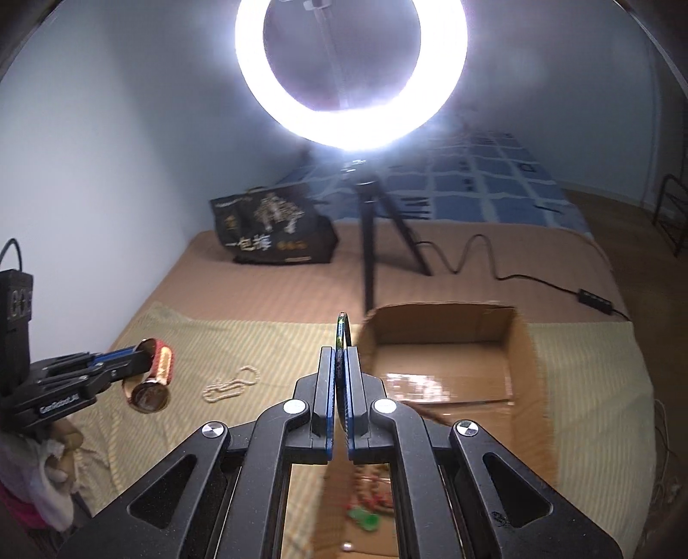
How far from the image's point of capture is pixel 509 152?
0.79 m

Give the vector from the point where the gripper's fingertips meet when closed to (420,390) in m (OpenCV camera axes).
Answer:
(0.085, 0.072, 0.123)

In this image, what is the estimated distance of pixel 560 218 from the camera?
0.43 metres

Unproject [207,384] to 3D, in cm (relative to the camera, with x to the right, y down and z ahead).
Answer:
(-18.7, 14.0, 32.5)

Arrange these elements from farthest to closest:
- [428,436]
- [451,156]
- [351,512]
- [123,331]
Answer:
[451,156] → [123,331] → [351,512] → [428,436]

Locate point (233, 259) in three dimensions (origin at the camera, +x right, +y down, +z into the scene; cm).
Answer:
(-23.5, -5.9, 55.9)

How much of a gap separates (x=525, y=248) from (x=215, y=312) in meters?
0.56

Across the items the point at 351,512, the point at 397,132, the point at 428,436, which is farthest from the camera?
the point at 397,132

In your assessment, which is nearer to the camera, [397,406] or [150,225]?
[397,406]

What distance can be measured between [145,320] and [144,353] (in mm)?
411

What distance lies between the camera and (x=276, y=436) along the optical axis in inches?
2.53

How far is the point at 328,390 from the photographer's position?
3.49 inches

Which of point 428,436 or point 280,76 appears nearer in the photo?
point 428,436

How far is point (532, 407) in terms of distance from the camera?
0.17 metres

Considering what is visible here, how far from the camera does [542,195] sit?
51.7cm

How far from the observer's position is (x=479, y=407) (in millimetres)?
219

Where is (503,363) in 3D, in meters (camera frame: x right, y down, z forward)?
(0.183, 0.087, 0.243)

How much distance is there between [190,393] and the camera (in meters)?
0.32

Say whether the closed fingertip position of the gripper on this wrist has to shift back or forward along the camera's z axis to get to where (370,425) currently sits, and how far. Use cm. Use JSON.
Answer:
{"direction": "back", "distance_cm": 5.5}

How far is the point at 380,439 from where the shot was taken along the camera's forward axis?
0.224 feet

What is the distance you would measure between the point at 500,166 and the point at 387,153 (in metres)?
0.44

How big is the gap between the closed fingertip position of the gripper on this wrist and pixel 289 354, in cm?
22.4

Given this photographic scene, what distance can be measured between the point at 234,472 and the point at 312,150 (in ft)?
3.92

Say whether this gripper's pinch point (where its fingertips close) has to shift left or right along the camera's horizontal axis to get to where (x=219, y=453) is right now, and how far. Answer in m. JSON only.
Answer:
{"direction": "left", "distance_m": 0.034}

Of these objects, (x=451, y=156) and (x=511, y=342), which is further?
(x=451, y=156)

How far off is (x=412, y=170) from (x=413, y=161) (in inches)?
3.79

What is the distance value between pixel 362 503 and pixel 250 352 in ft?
0.82
